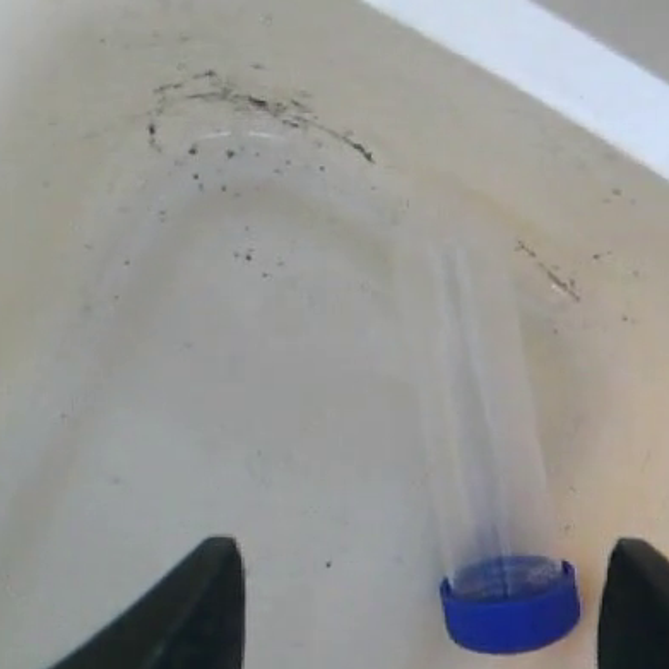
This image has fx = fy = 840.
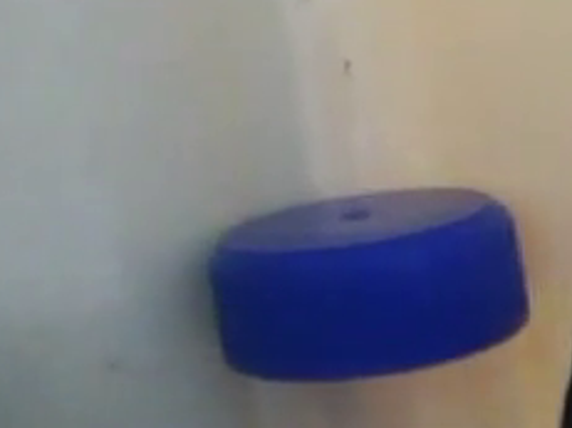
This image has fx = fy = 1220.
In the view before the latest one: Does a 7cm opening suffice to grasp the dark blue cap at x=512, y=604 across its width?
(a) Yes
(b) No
(a) Yes

